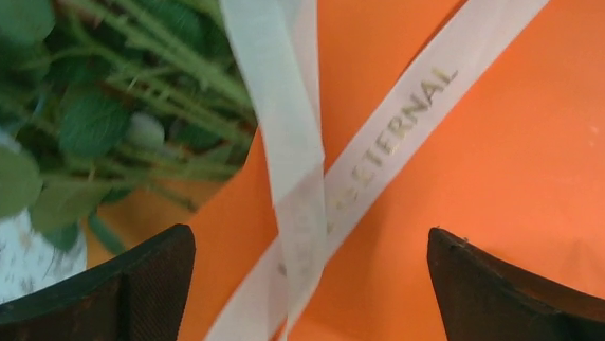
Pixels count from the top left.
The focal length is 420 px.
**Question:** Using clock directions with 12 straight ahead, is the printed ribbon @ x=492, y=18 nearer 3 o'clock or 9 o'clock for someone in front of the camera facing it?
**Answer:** 9 o'clock

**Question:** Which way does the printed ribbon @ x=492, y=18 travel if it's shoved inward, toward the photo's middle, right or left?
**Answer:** left

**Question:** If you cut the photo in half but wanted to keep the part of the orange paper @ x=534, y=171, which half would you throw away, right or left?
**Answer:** left

